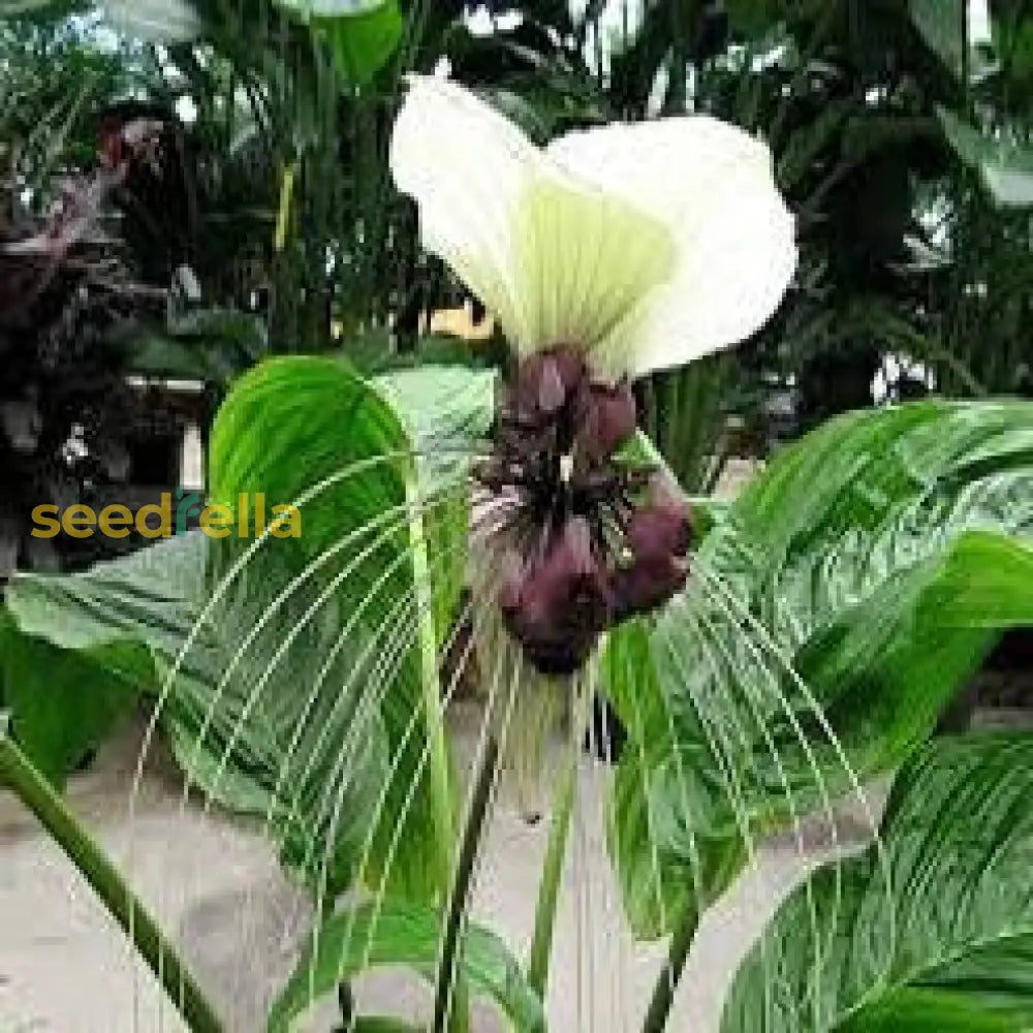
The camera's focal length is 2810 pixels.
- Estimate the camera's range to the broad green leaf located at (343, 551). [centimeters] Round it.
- That's 170 centimeters.
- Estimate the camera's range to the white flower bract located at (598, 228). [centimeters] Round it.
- That's 118 centimeters.
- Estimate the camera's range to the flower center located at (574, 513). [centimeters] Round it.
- That's 122 centimeters.
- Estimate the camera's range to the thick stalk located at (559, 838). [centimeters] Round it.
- That's 166 centimeters.
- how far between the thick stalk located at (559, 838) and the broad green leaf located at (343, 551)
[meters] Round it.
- It's about 0.22 meters.
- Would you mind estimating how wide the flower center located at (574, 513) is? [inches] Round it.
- About 3 inches across.
